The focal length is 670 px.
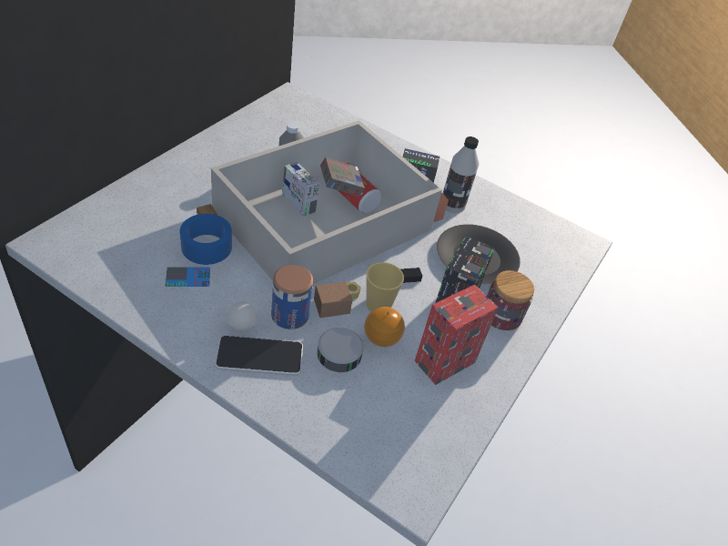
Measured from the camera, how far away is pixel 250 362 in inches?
47.76

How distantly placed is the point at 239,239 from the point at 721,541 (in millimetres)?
1821

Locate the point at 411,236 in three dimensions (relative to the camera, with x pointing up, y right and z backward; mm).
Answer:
(83, 108, -1510)

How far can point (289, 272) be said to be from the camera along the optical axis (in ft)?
4.076

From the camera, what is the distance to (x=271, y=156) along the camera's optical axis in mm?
1484

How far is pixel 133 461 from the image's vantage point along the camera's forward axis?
6.708 feet

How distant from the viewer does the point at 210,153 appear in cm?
163.8

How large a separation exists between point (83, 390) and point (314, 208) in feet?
2.793

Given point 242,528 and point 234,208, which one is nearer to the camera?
point 234,208

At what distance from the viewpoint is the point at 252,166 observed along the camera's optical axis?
1.468 m

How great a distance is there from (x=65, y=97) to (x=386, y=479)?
3.068 ft

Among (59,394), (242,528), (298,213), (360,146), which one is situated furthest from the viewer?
(242,528)

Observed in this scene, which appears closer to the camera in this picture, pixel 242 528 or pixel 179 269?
pixel 179 269

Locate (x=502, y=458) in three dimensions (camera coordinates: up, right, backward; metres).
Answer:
(-0.619, 0.464, -2.228)

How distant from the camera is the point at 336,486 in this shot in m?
1.101

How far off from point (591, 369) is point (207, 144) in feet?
5.546

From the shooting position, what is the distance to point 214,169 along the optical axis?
1.406m

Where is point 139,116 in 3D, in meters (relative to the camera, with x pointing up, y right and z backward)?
(0.349, -0.499, -1.483)

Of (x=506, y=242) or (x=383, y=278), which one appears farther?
(x=506, y=242)

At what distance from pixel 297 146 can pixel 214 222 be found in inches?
10.47

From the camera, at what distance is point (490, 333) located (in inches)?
53.22

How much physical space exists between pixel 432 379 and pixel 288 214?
0.525m

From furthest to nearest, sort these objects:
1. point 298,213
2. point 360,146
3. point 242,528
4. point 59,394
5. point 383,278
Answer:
1. point 242,528
2. point 59,394
3. point 360,146
4. point 298,213
5. point 383,278
